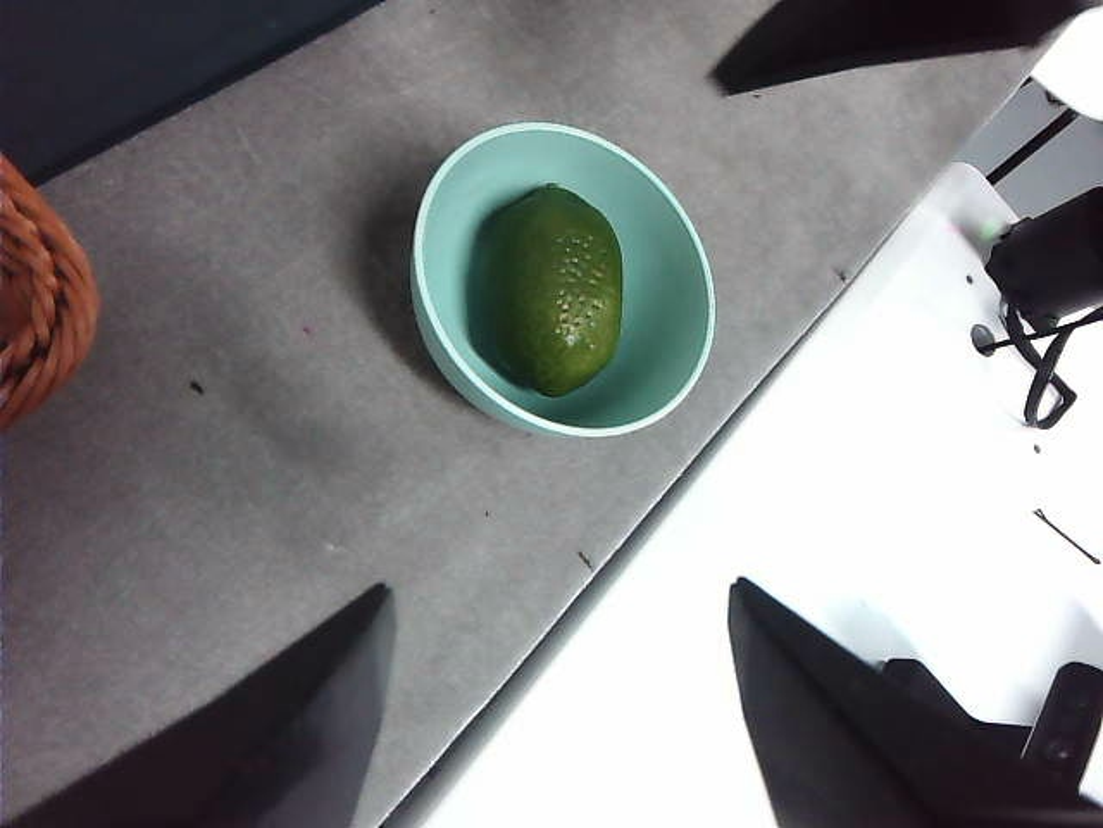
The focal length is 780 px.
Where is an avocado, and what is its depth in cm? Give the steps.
Position in the image: (548, 287)
Edge pixels: (554, 187), (554, 395)
Span in pixels = 395 - 187 = 208 px
Actual span ~ 8.1 cm
Depth = focal length * actual span / span in pixels = 780 * 8.1 / 208 = 30.4 cm
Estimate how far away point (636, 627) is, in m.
0.321
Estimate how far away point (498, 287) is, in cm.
29.2
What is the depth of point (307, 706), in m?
0.088
